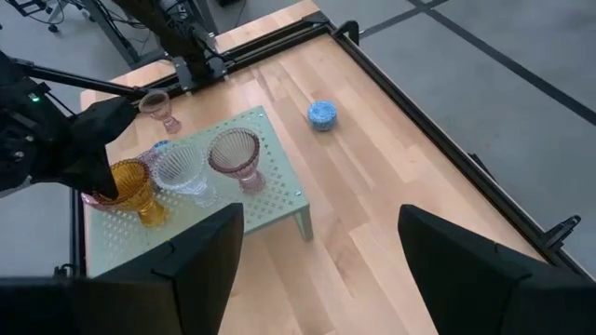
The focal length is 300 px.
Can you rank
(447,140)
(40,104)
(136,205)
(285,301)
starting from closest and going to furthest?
(40,104) < (136,205) < (285,301) < (447,140)

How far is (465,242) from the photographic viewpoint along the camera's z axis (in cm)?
7.5

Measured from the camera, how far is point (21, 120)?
0.28 metres

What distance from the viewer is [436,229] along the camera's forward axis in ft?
0.27

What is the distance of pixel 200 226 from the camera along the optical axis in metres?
0.09

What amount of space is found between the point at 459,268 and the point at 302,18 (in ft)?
3.03

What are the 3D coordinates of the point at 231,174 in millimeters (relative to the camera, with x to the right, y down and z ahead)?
(-79, 8, 369)

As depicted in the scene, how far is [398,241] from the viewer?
507 mm

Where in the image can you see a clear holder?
(182, 167)

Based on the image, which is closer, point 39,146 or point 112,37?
point 39,146

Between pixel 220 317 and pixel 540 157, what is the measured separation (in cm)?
182.0

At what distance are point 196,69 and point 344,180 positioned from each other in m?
0.48

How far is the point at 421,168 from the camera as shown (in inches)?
22.60

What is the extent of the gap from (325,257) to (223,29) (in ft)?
7.90

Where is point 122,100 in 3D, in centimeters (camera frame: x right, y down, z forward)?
(-18.2, -7.0, 31.4)

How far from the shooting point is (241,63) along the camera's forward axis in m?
0.81

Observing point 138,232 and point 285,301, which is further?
point 285,301

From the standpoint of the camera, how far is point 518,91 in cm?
167.9
